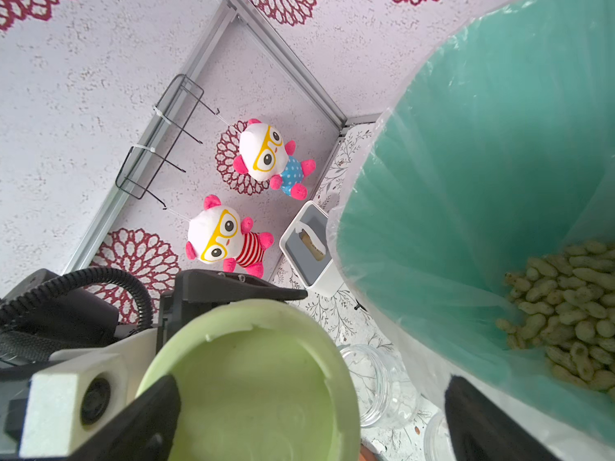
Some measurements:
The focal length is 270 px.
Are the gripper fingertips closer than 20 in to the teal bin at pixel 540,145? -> Yep.
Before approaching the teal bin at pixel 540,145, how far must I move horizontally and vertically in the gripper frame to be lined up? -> Right 7.6 in; up 1.9 in.
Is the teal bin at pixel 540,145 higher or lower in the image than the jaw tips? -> Higher.
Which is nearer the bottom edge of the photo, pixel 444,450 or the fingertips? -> Pixel 444,450.
